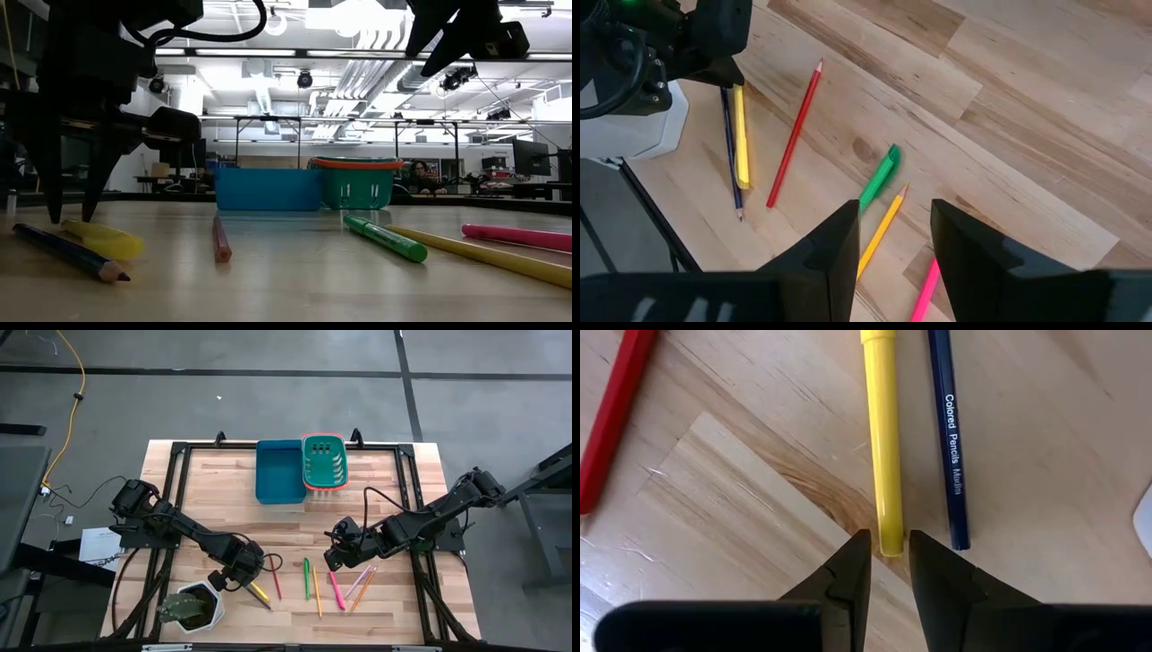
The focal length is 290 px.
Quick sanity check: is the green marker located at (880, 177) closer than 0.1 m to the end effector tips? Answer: No.
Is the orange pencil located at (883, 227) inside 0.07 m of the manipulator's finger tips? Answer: No.
